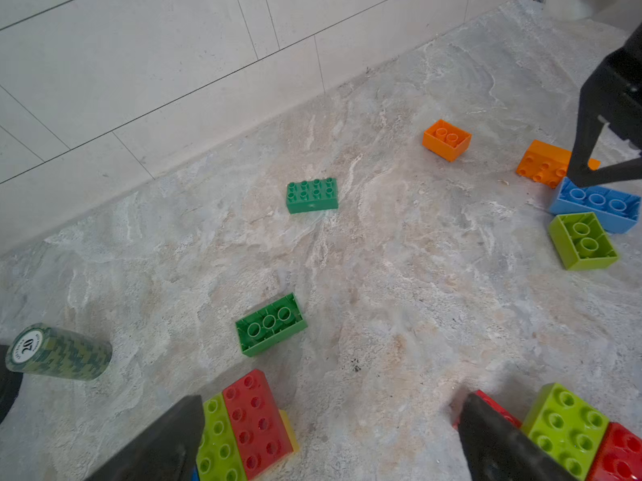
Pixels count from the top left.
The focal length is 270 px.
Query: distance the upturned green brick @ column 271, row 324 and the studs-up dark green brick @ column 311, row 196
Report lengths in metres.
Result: 0.146
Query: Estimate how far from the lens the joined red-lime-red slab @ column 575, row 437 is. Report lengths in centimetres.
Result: 17.0
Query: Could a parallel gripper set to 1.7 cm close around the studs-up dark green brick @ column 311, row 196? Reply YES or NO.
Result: NO.
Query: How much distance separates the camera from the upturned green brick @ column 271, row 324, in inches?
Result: 10.5
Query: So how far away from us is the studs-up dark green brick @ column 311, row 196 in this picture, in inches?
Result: 12.9
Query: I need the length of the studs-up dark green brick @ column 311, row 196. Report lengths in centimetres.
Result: 6.3
